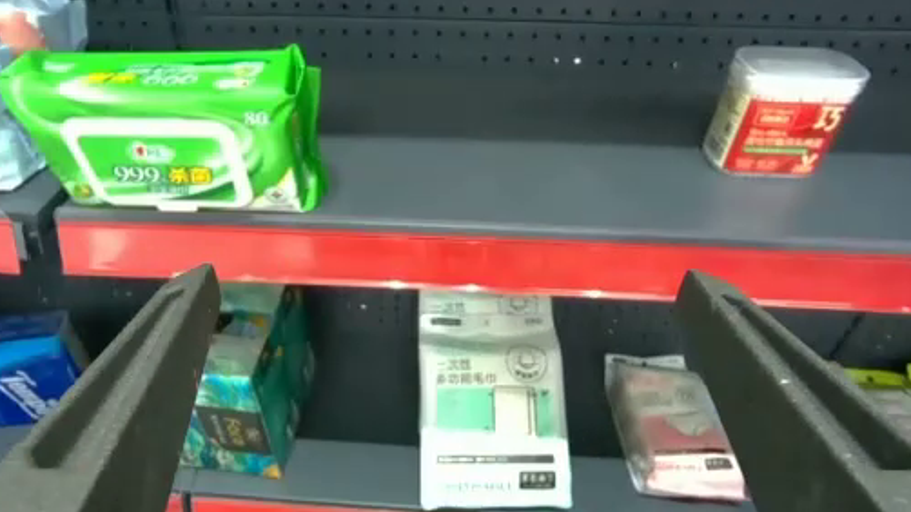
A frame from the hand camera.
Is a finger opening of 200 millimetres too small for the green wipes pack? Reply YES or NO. NO
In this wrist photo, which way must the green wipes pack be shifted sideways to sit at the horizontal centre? right
